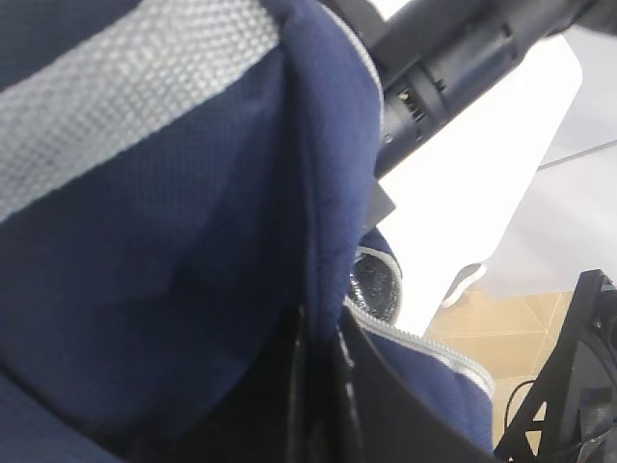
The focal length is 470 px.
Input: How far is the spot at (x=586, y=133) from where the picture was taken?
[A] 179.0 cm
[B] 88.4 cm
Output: [B] 88.4 cm
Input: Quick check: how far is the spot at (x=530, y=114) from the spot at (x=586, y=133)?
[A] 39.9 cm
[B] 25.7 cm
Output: [A] 39.9 cm
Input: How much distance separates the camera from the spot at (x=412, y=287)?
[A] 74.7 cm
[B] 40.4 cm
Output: [B] 40.4 cm
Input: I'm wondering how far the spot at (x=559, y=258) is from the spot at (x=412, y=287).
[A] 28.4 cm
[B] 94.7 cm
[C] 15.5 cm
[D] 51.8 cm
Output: [B] 94.7 cm
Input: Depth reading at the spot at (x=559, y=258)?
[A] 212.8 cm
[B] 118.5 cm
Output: [B] 118.5 cm
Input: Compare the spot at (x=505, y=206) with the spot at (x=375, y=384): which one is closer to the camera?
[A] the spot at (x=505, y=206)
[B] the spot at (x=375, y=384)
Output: [B] the spot at (x=375, y=384)
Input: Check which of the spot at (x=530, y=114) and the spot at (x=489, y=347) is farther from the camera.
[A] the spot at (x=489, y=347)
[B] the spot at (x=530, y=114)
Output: [A] the spot at (x=489, y=347)
